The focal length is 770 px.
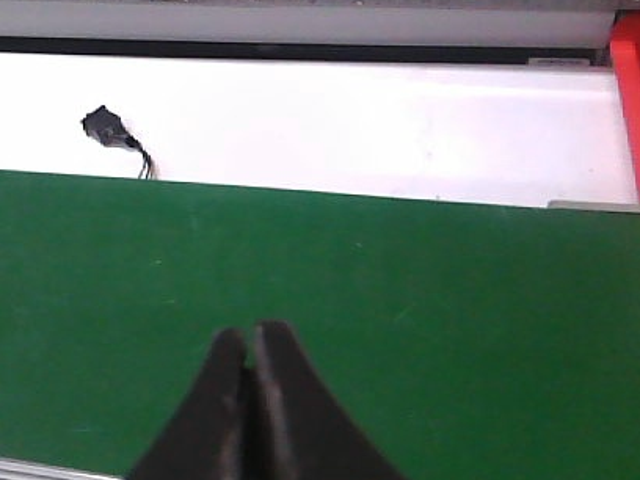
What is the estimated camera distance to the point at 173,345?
13.18 inches

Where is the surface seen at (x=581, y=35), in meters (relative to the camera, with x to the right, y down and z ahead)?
(0.166, -0.131, 0.505)

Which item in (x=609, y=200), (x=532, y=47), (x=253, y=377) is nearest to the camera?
(x=253, y=377)

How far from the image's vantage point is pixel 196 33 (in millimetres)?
539

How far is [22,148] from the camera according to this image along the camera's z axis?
503 millimetres

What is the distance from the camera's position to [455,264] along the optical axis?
352 millimetres

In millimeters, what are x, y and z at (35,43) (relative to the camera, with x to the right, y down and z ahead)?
(-216, -149, 562)

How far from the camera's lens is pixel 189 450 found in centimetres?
8.0

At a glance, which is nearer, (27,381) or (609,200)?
(27,381)

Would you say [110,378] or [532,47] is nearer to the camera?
[110,378]

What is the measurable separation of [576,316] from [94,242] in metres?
0.218

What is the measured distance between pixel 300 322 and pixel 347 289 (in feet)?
0.086

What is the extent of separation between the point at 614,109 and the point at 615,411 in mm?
244

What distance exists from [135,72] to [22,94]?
0.272 feet

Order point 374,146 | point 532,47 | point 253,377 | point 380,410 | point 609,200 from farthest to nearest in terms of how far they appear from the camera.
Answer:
point 532,47 → point 374,146 → point 609,200 → point 380,410 → point 253,377

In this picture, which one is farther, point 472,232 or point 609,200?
point 609,200

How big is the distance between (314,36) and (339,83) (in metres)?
0.040

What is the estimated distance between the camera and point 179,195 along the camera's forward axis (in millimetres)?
381

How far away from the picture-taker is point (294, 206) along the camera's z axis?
374 mm

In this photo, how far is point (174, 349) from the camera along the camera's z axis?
0.334 m

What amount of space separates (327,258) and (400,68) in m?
0.219

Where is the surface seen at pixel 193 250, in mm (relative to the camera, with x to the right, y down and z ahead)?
(-60, 5, 362)

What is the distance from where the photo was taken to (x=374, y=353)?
1.080 ft
